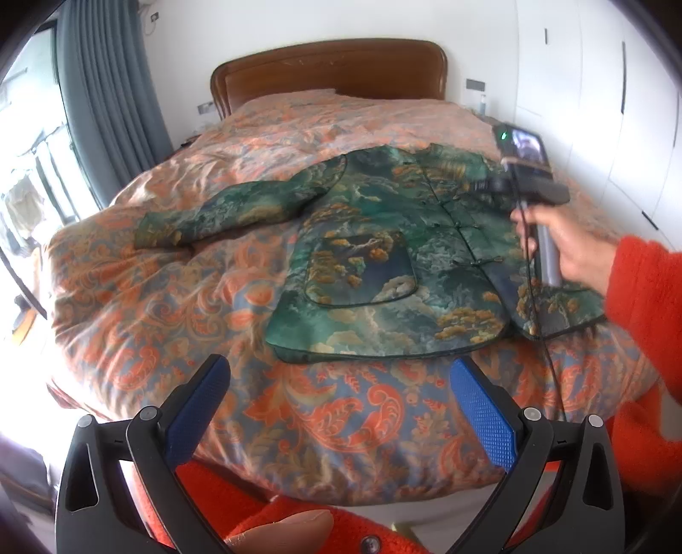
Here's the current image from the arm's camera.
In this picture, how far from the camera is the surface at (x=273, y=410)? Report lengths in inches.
The depth is 10.1 inches.
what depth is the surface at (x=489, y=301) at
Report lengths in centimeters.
Estimated at 26.5 centimeters.
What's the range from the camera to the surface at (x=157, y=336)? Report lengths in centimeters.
It's roughly 29.2 centimeters from the lens.
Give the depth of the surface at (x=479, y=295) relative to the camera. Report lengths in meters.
About 0.274 meters from the camera.
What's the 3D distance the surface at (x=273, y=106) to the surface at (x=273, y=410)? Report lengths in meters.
Straight line: 1.702 meters.
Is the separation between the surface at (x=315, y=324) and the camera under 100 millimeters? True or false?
false
